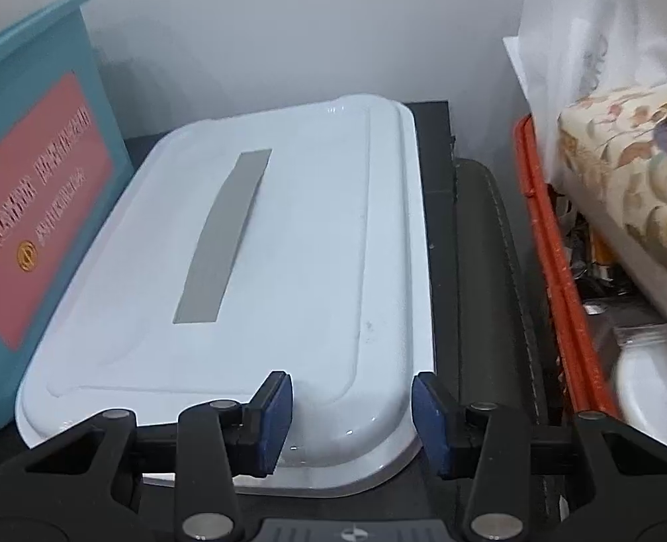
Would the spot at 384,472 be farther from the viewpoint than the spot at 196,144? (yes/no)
no

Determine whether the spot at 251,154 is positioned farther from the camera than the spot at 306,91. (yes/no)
no

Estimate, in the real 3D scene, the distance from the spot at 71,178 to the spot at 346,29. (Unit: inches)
8.4

